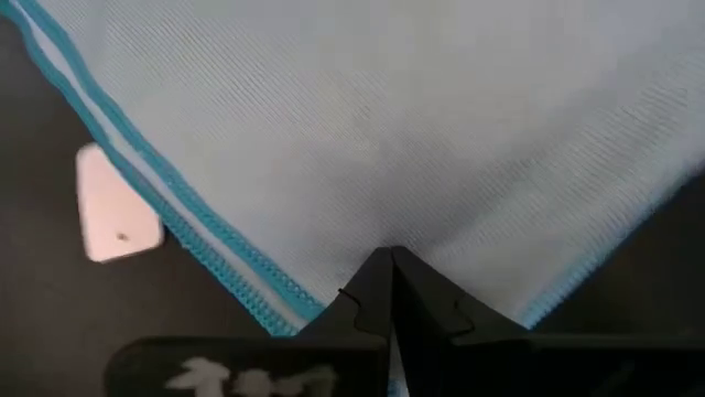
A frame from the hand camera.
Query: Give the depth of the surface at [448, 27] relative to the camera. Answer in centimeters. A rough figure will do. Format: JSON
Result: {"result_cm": 11}
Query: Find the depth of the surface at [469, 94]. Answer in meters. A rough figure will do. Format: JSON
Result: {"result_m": 0.11}
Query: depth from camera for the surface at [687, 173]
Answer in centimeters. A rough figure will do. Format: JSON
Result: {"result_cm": 10}
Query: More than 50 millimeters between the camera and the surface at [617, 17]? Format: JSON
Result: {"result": true}
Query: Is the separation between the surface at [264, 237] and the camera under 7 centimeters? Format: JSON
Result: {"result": false}
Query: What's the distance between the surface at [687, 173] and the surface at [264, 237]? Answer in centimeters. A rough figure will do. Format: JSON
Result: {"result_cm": 13}
